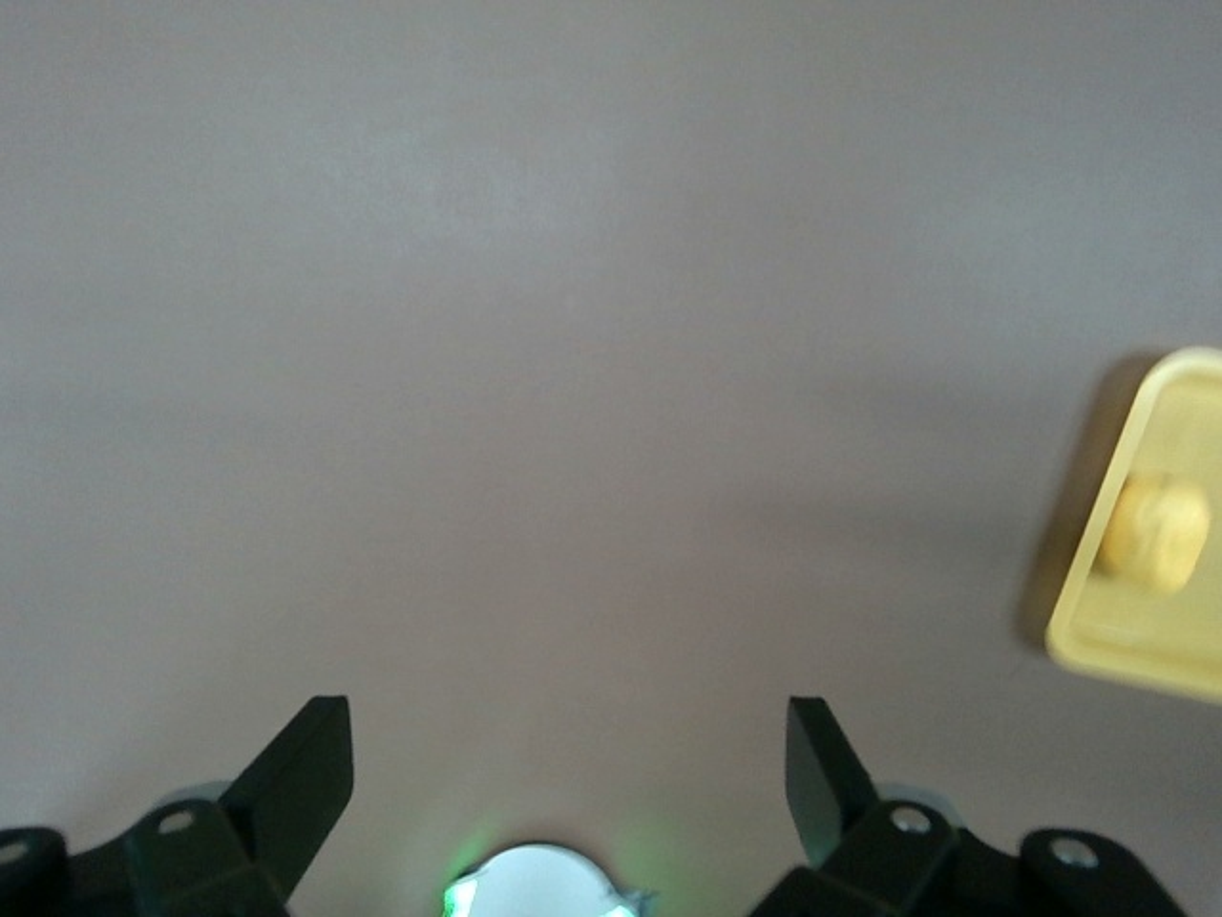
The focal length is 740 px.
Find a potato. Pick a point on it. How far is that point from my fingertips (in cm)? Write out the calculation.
Where the fingertips would meet: pixel (570, 746), depth ≈ 16.4 cm
Potato: pixel (1159, 530), depth ≈ 55.0 cm
Forward = object depth − fingertip depth = 55.0 − 16.4 = 38.6 cm
Right of the fingertips ≈ 41.8 cm
Down from the fingertips ≈ -1.5 cm
Distance = √(forward² + right² + down²) = √(38.6² + 41.8² + (-1.5)²) = 56.9 cm
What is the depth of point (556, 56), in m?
0.551
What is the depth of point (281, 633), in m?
0.697
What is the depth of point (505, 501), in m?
0.641
